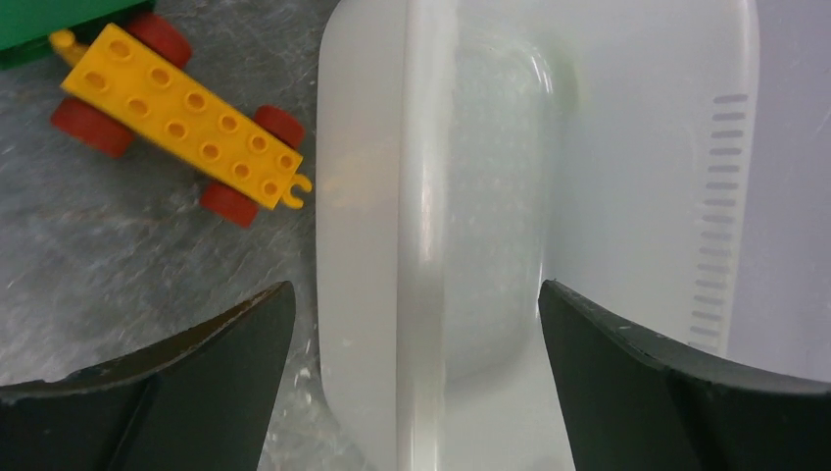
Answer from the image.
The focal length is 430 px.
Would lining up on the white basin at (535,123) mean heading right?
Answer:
Yes.
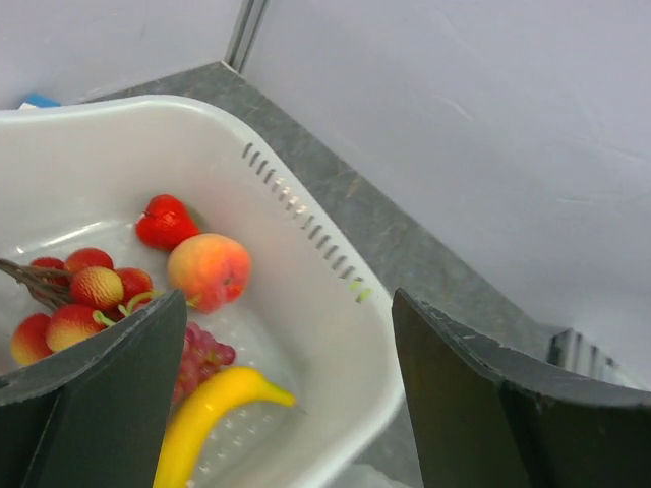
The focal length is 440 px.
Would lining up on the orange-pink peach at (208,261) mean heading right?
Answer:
No.
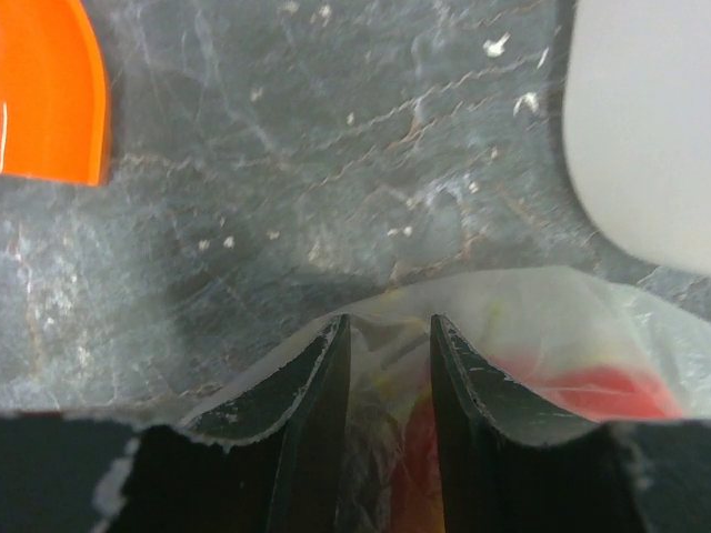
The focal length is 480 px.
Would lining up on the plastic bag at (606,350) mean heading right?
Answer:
Yes.
